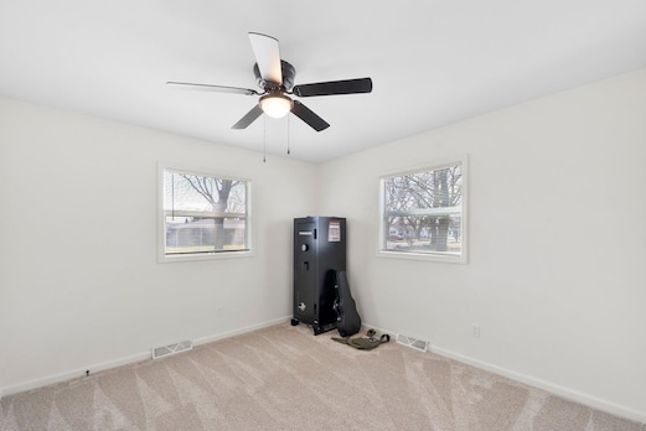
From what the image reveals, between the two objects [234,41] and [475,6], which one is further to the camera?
[234,41]

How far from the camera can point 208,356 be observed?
303cm

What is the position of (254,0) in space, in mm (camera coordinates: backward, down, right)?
(-1468, -1019, -322)

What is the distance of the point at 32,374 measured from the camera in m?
2.43

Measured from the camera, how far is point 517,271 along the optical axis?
252 centimetres

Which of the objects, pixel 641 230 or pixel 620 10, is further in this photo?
pixel 641 230

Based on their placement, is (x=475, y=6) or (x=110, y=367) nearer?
(x=475, y=6)

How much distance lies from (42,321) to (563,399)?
4302 millimetres

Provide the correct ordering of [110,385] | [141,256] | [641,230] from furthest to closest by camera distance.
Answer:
[141,256] → [110,385] → [641,230]

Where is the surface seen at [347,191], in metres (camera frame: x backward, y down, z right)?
(-4.21, -0.33, 0.36)

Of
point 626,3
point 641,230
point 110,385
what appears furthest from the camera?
point 110,385

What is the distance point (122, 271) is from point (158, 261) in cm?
33

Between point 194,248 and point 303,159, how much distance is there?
197 centimetres

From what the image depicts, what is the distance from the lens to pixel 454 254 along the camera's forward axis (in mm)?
3056

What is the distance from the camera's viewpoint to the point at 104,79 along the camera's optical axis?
2.20 meters

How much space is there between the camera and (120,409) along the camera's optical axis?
6.95 feet

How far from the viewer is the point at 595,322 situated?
210 cm

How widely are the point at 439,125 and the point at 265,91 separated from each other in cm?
202

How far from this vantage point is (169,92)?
7.83 ft

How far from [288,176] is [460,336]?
2.98 meters

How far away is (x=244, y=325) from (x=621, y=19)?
4165mm

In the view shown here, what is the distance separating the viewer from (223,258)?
11.9ft

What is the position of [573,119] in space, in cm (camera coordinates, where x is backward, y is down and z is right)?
(-227, -73, 193)
